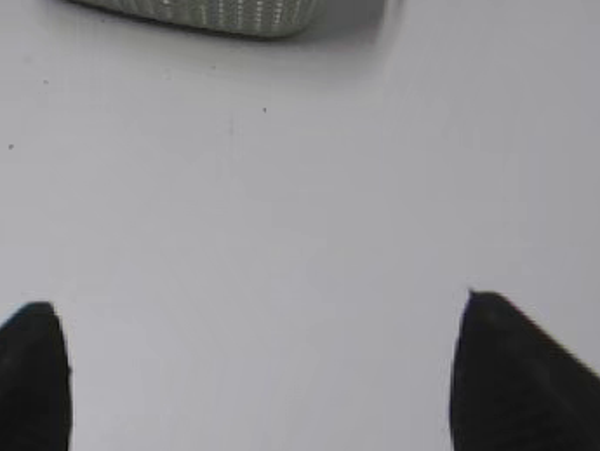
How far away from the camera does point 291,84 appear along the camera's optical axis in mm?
468

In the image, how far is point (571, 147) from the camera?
0.454 m

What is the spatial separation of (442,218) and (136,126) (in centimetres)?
16.4

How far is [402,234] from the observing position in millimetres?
411

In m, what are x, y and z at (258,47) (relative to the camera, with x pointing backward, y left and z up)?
(-0.483, 0.024, 0.102)

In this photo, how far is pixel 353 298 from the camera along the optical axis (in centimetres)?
38.8

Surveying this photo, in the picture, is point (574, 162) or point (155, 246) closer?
point (155, 246)

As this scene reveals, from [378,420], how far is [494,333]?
0.845 ft

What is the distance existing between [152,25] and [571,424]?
1.441 ft

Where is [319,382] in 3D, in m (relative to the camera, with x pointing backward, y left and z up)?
(-0.363, -0.008, -0.066)

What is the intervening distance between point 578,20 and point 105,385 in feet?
1.157

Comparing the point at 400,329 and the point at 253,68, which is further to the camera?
the point at 253,68

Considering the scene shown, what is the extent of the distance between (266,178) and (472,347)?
1.045ft

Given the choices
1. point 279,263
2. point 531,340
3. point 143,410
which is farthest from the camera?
point 279,263

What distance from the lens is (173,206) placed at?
41.2cm

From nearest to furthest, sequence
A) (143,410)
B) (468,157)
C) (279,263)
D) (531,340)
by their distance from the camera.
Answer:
1. (531,340)
2. (143,410)
3. (279,263)
4. (468,157)

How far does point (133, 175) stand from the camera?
1.383ft

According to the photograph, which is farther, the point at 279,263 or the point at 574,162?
the point at 574,162

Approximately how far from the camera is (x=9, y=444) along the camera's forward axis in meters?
0.095

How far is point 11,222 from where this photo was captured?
1.314 feet

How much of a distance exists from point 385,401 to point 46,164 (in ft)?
0.662

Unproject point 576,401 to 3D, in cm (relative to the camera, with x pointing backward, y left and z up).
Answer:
(-9.2, -2.9, -1.8)

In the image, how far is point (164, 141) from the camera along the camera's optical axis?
0.436 m
